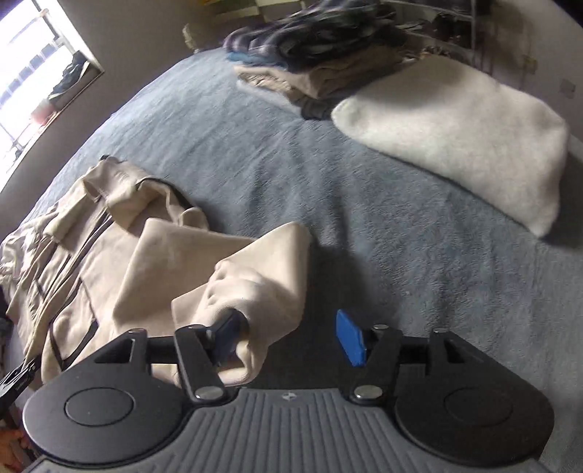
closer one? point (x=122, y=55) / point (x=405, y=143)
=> point (x=405, y=143)
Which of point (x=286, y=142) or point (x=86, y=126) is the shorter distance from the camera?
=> point (x=286, y=142)
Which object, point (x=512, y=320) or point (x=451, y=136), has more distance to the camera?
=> point (x=451, y=136)
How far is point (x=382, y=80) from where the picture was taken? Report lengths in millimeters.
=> 311
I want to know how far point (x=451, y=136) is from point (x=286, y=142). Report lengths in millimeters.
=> 219
